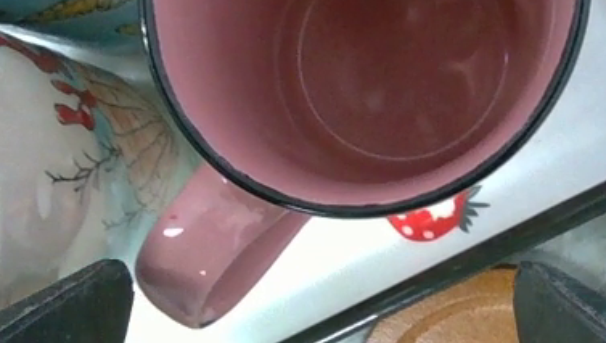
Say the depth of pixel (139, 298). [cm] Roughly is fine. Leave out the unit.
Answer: 27
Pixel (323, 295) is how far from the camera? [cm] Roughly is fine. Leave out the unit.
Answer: 25
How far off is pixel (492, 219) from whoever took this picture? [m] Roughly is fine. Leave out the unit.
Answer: 0.24
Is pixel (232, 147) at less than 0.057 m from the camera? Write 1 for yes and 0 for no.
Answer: 0
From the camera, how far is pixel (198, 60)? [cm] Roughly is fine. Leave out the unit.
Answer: 14
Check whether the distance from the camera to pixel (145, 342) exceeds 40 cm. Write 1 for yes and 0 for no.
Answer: 0
